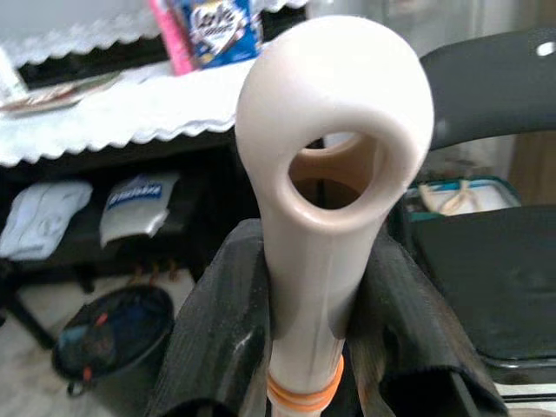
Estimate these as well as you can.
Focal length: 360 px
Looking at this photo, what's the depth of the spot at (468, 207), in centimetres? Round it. 104 centimetres
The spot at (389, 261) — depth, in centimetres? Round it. 7 centimetres
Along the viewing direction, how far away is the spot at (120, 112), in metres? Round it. 0.76 metres
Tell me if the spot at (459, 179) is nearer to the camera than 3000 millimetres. yes
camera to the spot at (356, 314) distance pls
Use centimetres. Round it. 7 centimetres
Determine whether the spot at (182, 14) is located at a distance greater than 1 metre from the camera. no
